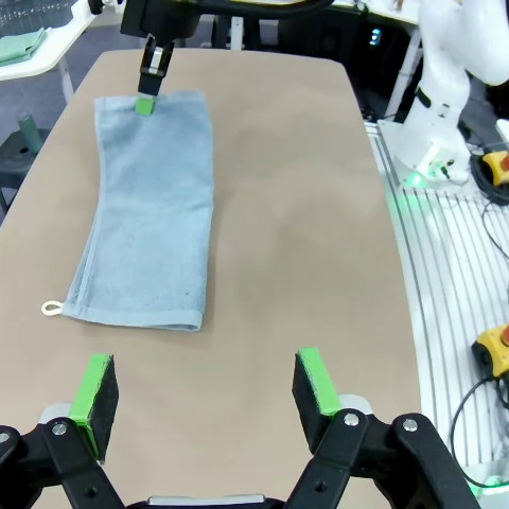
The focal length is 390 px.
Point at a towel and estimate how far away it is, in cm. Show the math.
Pixel: (151, 203)
Endpoints: (97, 203), (212, 213)
Size in pixels = √((212 − 97)² + (213 − 203)²) = 115 px
Actual size ≈ 17.2 cm
Distance = focal length × actual size / size in pixels = 390 × 17.2 / 115 = 58.3 cm
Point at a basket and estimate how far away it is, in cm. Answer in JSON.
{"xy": [27, 14], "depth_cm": 94.3}
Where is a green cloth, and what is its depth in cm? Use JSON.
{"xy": [13, 48], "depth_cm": 88.6}
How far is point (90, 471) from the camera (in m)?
0.079
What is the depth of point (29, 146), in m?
1.324
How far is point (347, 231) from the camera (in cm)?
52.8
